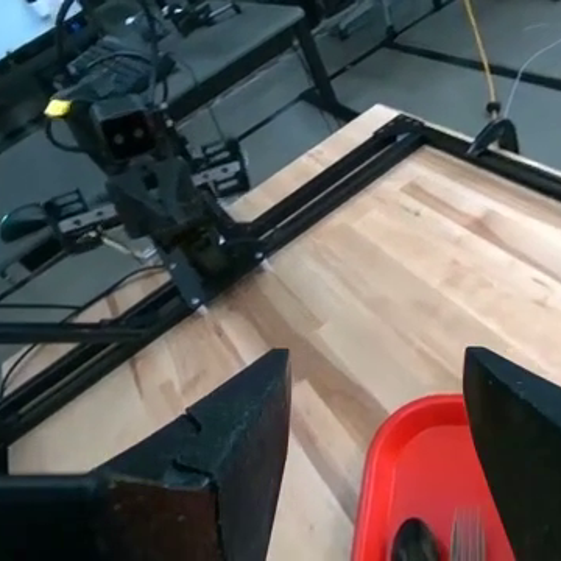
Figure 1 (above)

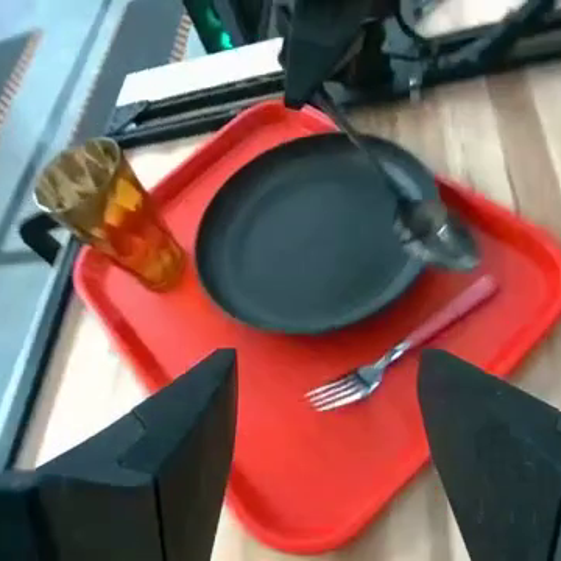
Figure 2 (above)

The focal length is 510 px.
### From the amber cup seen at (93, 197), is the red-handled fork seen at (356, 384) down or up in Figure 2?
down

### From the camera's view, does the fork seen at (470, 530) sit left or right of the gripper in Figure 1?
right

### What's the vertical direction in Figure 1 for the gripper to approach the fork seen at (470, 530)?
down

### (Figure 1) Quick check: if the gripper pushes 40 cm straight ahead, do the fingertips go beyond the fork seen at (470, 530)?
yes

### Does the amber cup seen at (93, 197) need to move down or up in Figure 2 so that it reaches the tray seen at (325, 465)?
down

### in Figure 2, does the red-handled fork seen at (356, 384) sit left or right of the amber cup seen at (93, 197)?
right

